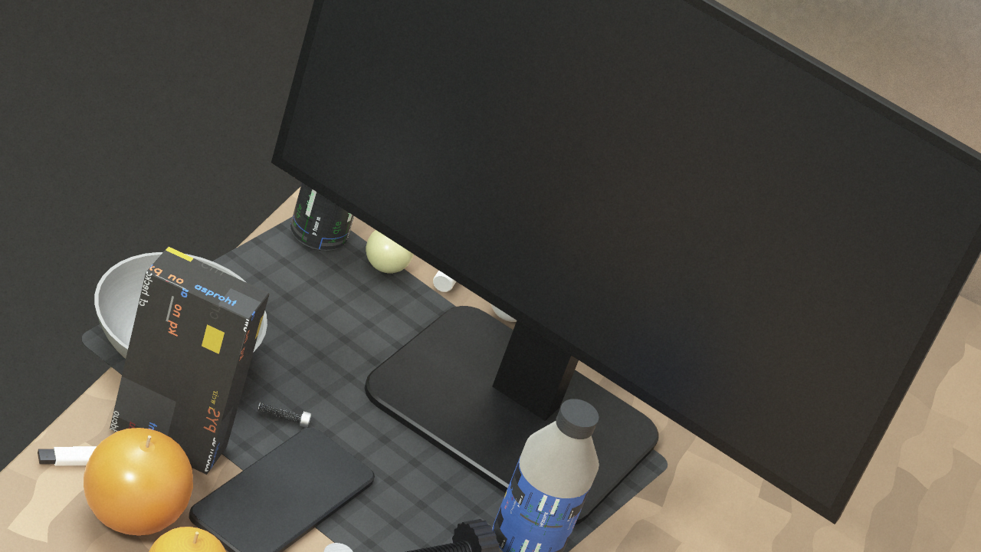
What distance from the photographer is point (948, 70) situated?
6.843 ft

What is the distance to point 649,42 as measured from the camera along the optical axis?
5.392ft

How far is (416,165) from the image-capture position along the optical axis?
181.5 centimetres

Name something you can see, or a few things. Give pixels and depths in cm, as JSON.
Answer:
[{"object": "monitor", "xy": [638, 227], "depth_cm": 172.2}, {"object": "phone", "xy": [283, 494], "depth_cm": 172.9}]

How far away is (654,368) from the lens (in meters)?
1.77

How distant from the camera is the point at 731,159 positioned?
1649mm

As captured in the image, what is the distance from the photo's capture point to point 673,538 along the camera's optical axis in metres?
1.82

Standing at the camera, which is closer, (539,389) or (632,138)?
(632,138)

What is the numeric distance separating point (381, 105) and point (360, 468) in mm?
294

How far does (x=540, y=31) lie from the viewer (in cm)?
169.1

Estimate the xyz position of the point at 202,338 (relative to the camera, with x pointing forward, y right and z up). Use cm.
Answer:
(165.8, -21.5, -4.7)

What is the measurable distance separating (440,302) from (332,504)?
294 millimetres

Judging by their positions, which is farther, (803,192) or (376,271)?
(376,271)

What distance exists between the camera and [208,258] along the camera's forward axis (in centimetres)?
340.7

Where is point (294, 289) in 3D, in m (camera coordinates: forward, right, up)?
(1.932, -0.170, -0.012)

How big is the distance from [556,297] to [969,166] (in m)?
0.39

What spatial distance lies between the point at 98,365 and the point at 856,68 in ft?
4.65

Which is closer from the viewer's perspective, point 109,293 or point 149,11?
point 109,293
